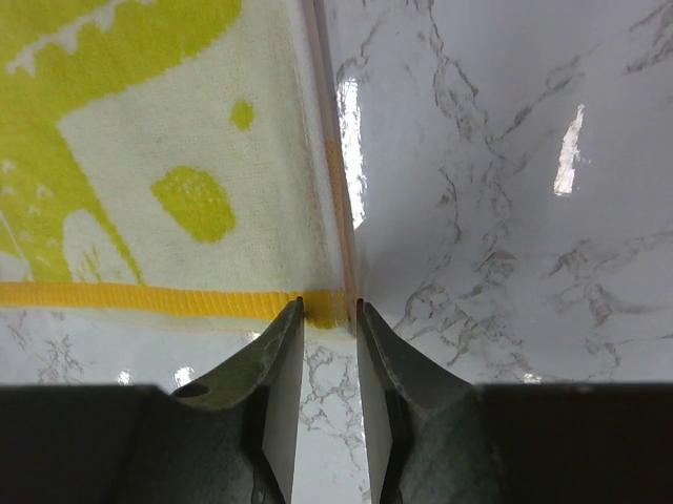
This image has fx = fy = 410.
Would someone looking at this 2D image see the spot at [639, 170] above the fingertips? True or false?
True.
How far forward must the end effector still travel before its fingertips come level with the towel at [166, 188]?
0.044 m.
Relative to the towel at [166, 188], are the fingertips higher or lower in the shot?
Lower.
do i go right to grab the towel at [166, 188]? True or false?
False.
